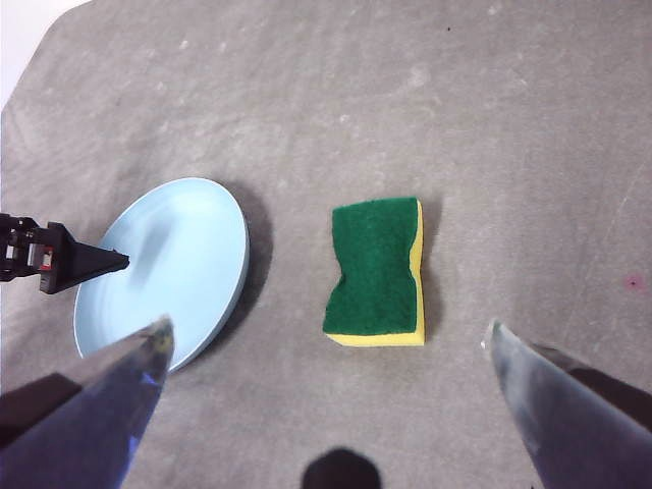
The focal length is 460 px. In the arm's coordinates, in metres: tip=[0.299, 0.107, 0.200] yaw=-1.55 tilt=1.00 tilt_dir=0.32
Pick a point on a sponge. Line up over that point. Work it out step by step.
Sponge: at (376, 272)
Going straight down, the gripper lands at: (457, 437)
Offset right in the picture ≈ -0.033 m
Offset up in the picture ≈ 0.099 m
Picture right, in the arm's axes = (cos(yaw), sin(yaw)) = (cos(-1.55), sin(-1.55)) = (0.021, -1.000)
Picture up, in the arm's axes = (-sin(yaw), cos(yaw)) = (1.000, 0.021)
Move = offset right · picture right + offset up · picture up = -0.033 · (0.021, -1.000) + 0.099 · (1.000, 0.021) = (0.098, 0.035) m
Target = tip + move = (0.299, 0.107) + (0.098, 0.035) = (0.397, 0.142) m
Distance to move = √(0.098² + 0.035²) = 0.104 m
Already lined up (within 0.02 m)? 0.104 ≥ 0.02, so no
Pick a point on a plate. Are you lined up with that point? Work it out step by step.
Plate: at (167, 274)
Going straight down, the gripper lands at: (457, 437)
Offset right in the picture ≈ -0.250 m
Offset up in the picture ≈ 0.157 m
Picture right, in the arm's axes = (cos(yaw), sin(yaw)) = (cos(-1.55), sin(-1.55)) = (0.021, -1.000)
Picture up, in the arm's axes = (-sin(yaw), cos(yaw)) = (1.000, 0.021)
Move = offset right · picture right + offset up · picture up = -0.250 · (0.021, -1.000) + 0.157 · (1.000, 0.021) = (0.152, 0.253) m
Target = tip + move = (0.299, 0.107) + (0.152, 0.253) = (0.451, 0.360) m
Distance to move = √(0.152² + 0.253²) = 0.295 m
Lined up (within 0.02 m)? 0.295 ≥ 0.02, so no
